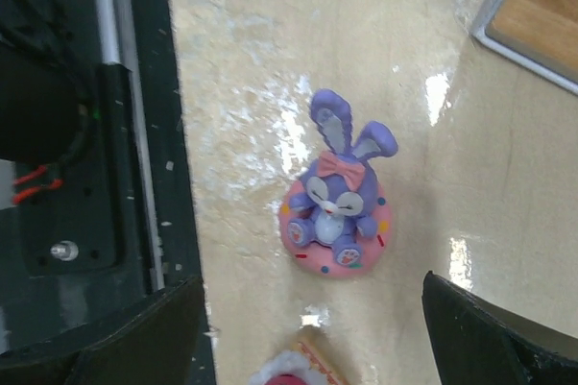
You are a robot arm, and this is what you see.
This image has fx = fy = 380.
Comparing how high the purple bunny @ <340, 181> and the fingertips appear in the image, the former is higher.
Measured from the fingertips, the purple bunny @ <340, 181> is 5 cm away.
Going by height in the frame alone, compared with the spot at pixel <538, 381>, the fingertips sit higher.
